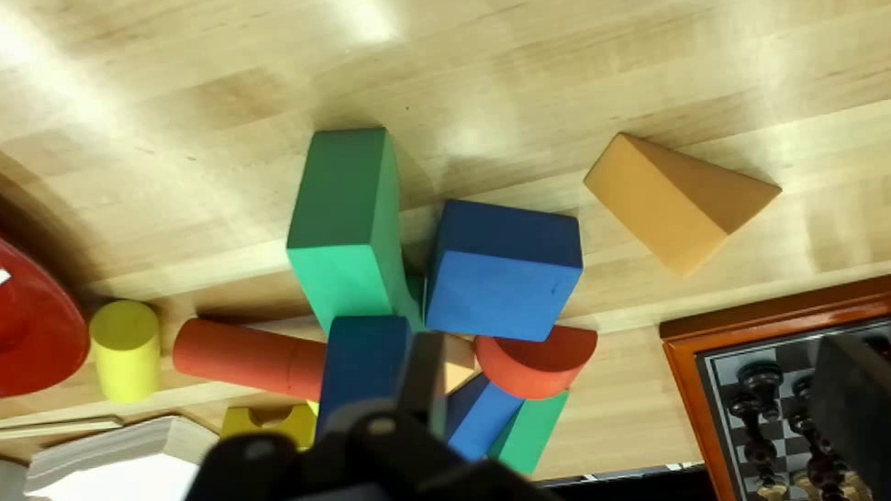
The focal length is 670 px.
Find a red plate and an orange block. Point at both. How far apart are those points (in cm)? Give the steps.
Red plate: at (11, 346), depth ≈ 44.5 cm
Orange block: at (675, 197), depth ≈ 32.2 cm
Difference across the image ≈ 41.6 cm
Depth difference = 44.5 - 32.2 = 12.3 cm
Total distance = sqrt(difference across the image^2 + depth difference^2) = sqrt(41.6^2 + 12.3^2) = 43.4 cm
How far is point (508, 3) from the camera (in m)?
0.274
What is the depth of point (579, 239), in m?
0.367
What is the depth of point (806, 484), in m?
0.557
